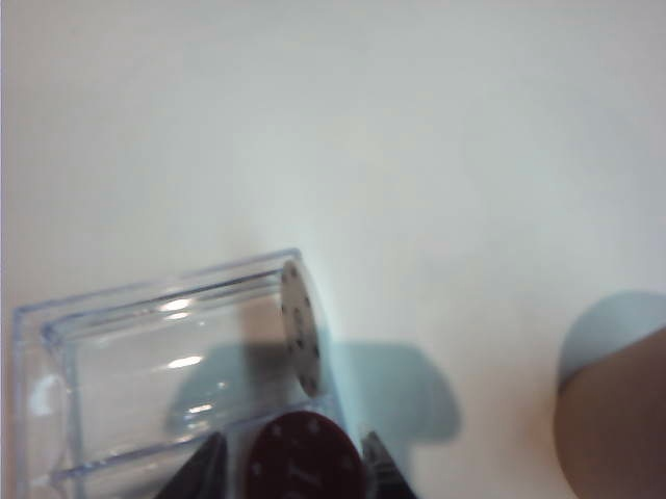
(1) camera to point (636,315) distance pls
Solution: 16.5 cm from the camera.
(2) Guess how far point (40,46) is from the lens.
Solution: 18.4 cm, roughly.
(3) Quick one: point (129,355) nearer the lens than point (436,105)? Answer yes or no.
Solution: Yes
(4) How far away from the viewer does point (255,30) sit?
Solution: Close to 20.0 cm.
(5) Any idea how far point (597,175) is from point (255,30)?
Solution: About 15.1 cm, straight-line.
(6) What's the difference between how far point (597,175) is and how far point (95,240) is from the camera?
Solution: 3.3 cm behind.
